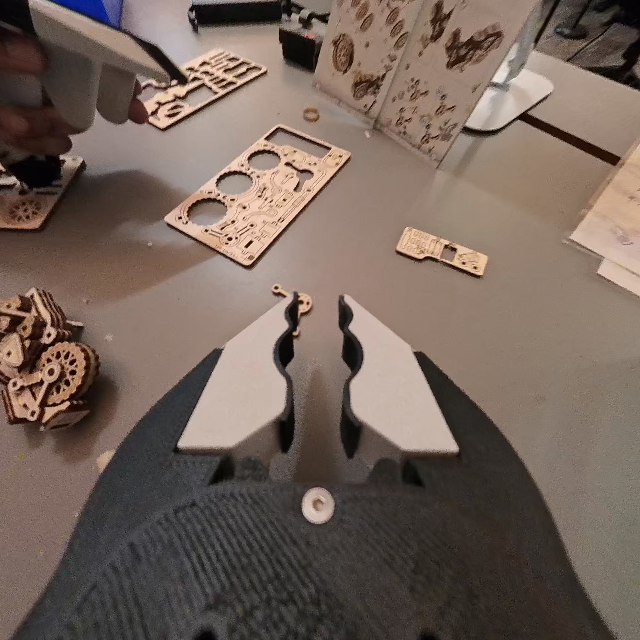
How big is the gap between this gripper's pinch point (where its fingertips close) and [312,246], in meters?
0.08

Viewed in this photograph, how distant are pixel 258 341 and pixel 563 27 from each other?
3633 millimetres

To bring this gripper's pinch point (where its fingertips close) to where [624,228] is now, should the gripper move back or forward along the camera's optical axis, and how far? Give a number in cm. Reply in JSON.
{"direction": "forward", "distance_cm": 7.7}

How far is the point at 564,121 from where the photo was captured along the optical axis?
0.30m

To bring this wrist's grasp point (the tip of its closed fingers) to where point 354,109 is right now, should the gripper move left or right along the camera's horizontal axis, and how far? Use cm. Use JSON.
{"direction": "right", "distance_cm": 3.7}

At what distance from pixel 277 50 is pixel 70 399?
0.48 metres

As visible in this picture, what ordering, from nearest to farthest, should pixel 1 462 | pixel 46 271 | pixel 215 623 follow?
1. pixel 215 623
2. pixel 1 462
3. pixel 46 271

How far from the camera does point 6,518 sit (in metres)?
0.14

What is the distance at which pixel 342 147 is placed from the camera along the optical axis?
10.89 inches

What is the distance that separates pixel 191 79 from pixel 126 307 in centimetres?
31.3

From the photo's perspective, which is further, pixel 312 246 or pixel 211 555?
pixel 312 246

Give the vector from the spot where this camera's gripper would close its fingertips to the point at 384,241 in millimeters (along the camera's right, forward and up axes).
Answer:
(53, 69, 50)

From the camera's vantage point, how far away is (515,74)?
0.32m

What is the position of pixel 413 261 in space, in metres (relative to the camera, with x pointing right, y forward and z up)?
(0.074, 0.213, 0.047)

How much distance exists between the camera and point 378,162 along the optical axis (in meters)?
0.27

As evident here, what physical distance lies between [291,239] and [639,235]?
0.29m

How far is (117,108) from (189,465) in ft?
0.93

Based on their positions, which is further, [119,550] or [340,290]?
[340,290]

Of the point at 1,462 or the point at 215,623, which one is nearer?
the point at 215,623

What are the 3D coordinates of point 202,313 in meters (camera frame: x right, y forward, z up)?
(-0.083, 0.189, 0.005)

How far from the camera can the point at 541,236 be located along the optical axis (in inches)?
8.92

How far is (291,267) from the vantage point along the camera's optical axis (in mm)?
208

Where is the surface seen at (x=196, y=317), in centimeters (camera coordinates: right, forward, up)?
(-8.6, 18.8, 0.2)

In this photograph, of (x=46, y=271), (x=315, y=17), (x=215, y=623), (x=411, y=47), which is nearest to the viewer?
(x=215, y=623)

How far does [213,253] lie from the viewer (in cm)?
21.3

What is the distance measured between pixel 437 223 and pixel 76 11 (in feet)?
0.91

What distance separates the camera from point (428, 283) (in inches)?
8.01
